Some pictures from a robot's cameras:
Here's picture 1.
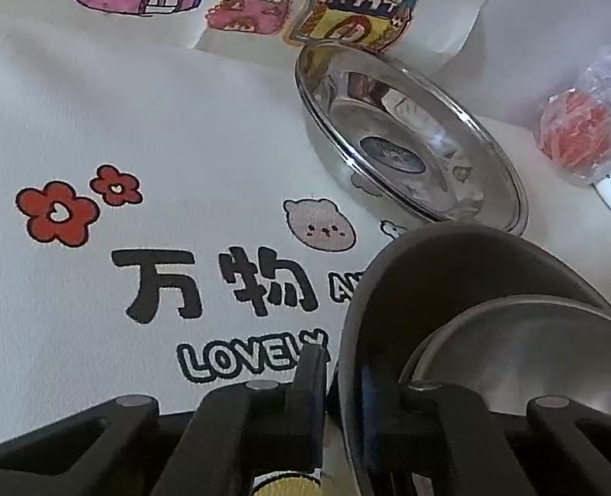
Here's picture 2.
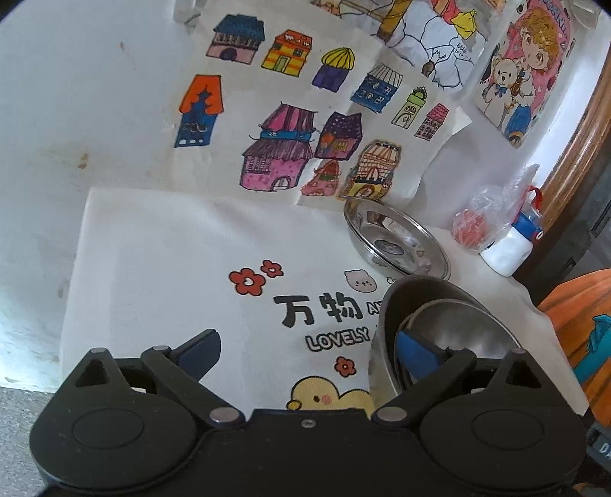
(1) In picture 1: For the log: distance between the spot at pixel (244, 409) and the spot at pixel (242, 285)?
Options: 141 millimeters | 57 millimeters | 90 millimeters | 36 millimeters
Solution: 141 millimeters
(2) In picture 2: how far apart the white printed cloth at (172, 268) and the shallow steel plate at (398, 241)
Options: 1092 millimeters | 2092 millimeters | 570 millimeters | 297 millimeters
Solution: 297 millimeters
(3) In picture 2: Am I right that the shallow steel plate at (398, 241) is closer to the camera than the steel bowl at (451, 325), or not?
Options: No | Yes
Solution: No
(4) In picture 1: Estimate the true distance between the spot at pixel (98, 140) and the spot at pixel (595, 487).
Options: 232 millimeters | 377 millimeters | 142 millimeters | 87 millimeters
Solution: 232 millimeters
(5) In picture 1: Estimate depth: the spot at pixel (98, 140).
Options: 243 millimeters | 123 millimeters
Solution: 243 millimeters
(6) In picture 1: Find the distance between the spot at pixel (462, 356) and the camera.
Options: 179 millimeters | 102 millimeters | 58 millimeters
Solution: 179 millimeters
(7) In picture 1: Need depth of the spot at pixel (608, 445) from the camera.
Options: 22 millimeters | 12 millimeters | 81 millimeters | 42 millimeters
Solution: 81 millimeters
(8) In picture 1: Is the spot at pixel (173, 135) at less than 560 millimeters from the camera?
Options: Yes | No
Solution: Yes
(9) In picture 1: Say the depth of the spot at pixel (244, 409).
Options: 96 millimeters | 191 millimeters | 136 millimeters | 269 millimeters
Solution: 96 millimeters
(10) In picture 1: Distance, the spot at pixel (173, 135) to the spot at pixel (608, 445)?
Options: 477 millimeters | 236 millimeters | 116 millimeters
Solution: 236 millimeters
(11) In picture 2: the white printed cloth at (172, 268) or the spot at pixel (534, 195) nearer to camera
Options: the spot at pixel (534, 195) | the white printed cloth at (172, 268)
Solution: the white printed cloth at (172, 268)
